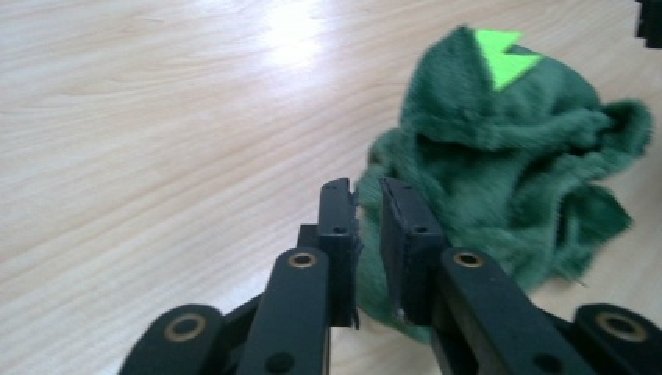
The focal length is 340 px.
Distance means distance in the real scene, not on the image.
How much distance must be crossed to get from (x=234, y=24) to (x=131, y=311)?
0.24m

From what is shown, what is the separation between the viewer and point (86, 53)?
249 millimetres

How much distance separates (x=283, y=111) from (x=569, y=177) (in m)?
0.17

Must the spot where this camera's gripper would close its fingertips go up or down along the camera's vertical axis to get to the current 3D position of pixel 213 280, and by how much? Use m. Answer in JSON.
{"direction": "down", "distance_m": 0.040}

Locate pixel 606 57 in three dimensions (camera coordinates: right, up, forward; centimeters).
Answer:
(26.6, 12.7, 32.5)

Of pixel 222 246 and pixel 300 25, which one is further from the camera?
pixel 300 25

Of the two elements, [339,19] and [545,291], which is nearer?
[545,291]

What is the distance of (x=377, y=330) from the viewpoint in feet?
0.56

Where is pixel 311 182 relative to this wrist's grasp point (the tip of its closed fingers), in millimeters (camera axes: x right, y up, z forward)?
(-22, 11, 98)

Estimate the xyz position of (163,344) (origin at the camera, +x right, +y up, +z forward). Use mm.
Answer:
(-25, -23, 50)

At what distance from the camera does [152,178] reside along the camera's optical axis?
20.0cm

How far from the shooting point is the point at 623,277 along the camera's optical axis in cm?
20.2

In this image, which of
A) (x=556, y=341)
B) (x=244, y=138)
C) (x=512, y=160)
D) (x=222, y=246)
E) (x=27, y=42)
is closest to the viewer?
(x=556, y=341)

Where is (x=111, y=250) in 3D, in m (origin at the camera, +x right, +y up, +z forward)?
(-0.115, -0.033, 0.175)

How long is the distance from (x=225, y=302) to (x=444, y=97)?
14.2 cm

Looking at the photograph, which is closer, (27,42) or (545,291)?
(545,291)

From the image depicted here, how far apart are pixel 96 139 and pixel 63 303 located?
101mm

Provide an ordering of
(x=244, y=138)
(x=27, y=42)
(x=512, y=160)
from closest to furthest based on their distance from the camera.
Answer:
(x=512, y=160)
(x=244, y=138)
(x=27, y=42)

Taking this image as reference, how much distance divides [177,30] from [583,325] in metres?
0.32

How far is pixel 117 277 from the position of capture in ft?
0.55

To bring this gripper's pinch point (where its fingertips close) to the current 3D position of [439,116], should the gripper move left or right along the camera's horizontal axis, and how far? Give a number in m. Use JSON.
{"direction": "right", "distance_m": 0.037}

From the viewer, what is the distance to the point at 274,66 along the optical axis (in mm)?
265

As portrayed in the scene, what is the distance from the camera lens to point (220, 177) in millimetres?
206

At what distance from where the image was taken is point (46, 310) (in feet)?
0.52

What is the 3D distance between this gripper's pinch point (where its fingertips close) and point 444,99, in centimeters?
7.0

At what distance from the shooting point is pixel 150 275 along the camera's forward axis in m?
0.17

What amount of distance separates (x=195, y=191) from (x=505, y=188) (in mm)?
164
